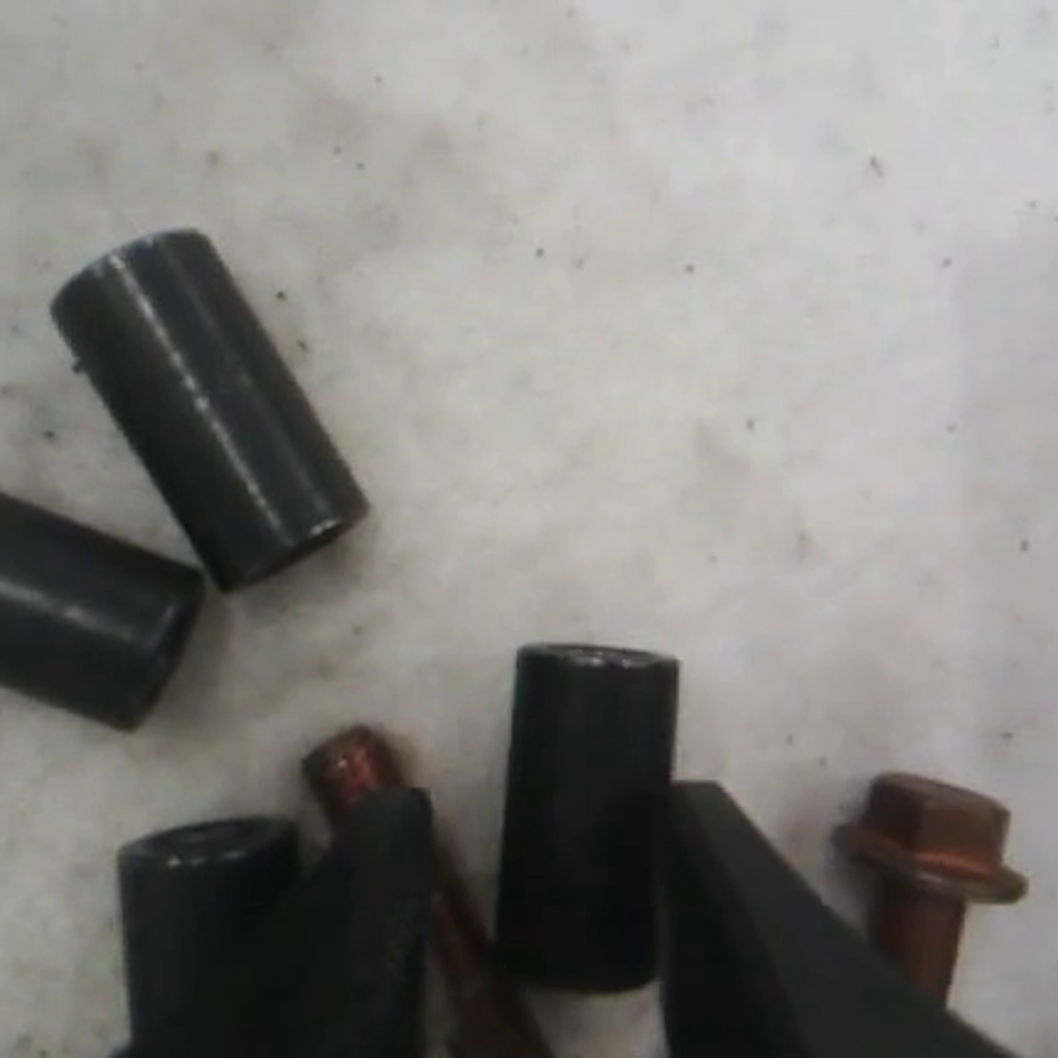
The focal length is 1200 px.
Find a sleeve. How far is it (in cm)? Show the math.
Position in the image: (584, 798)
Opposite edges: (571, 989), (600, 649)
Apparent size = √((600 − 571)² + (989 − 649)²) = 341 px
True size ≈ 3.4 cm
Distance from the camera = focal length × true size ÷ apparent size = 1200 × 3.4 ÷ 341 = 12.0 cm
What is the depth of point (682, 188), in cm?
14.0
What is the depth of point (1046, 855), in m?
0.14
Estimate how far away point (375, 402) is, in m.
0.13
